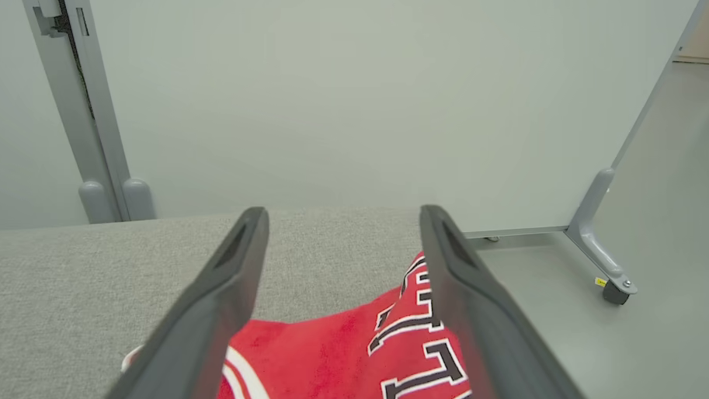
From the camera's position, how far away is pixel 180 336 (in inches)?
2.73

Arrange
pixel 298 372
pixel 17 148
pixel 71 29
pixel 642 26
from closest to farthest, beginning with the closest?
pixel 298 372 < pixel 71 29 < pixel 17 148 < pixel 642 26

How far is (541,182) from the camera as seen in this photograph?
2.657 feet

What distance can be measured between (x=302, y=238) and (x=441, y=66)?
395mm

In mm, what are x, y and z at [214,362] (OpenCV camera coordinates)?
(-27, 31, 72)

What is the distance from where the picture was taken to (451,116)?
66.3cm

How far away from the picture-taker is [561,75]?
66.2cm

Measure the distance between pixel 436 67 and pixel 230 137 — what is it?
1.124ft

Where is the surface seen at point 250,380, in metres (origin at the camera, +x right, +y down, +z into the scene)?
(-0.056, 0.098, 0.206)

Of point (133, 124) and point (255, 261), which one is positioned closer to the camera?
point (255, 261)

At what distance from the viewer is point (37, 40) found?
449 millimetres

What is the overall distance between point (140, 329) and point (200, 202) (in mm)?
432

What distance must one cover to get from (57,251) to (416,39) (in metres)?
0.515

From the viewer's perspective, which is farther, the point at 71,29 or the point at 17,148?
the point at 17,148

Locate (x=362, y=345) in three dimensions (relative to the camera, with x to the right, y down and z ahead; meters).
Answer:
(0.005, 0.092, 0.245)

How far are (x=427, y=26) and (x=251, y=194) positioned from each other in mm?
393

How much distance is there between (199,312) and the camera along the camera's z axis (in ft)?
0.244

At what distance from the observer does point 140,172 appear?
0.594 metres

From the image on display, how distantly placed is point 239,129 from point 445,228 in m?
0.544

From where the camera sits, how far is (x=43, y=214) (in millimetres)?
586

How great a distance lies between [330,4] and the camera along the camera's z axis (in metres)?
0.511

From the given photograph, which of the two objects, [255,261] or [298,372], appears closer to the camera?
[255,261]

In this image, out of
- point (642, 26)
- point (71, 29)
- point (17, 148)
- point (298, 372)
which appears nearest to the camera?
point (298, 372)
